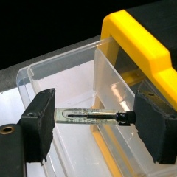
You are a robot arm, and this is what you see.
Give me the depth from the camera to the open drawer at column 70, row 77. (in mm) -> Approximately 174 mm.
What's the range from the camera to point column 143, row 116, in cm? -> Approximately 8.7 cm.
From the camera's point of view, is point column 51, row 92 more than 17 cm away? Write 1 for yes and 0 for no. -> 0
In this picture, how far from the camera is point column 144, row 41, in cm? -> Approximately 12.3 cm.
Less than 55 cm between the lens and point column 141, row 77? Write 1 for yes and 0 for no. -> 1
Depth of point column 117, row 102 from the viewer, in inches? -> Approximately 6.5 in.
